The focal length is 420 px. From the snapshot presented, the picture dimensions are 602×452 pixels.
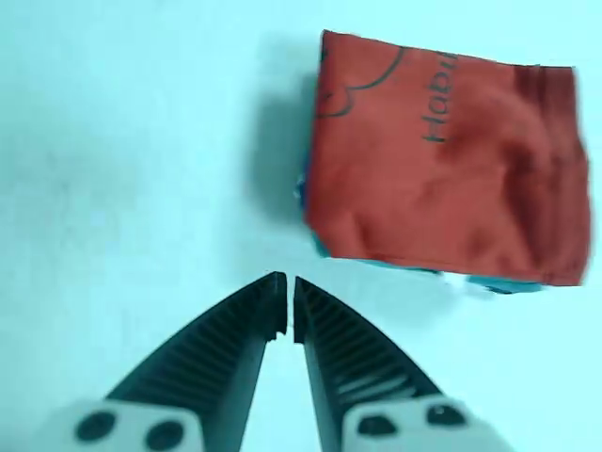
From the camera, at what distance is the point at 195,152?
30.3cm

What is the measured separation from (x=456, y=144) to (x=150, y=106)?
0.692 feet

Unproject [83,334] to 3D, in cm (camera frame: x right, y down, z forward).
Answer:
(-14.4, 6.8, 26.9)

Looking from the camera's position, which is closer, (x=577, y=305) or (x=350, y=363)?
(x=350, y=363)

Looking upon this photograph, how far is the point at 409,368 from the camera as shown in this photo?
0.303ft

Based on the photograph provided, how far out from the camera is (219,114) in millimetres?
311

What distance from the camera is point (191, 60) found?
31.4 centimetres

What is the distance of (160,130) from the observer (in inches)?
11.85

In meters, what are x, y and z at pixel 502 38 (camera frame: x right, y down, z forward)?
(0.168, -0.165, 0.373)

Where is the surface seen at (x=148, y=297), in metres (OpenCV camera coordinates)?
(-0.107, 0.047, 0.280)

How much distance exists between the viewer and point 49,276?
10.71 inches

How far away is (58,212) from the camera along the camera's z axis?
0.917 ft

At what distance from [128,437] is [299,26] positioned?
1.081 ft

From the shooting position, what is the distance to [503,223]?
256mm

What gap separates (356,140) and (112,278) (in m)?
0.18

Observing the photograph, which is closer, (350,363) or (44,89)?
(350,363)

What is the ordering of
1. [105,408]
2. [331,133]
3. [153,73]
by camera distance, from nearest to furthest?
[105,408]
[331,133]
[153,73]

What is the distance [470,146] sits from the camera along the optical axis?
26.2cm

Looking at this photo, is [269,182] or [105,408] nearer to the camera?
[105,408]

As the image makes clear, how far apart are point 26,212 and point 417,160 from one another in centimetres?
25.1

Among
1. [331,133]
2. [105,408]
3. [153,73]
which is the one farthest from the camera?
[153,73]

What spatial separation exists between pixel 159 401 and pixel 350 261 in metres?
0.24

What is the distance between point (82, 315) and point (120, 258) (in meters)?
0.04
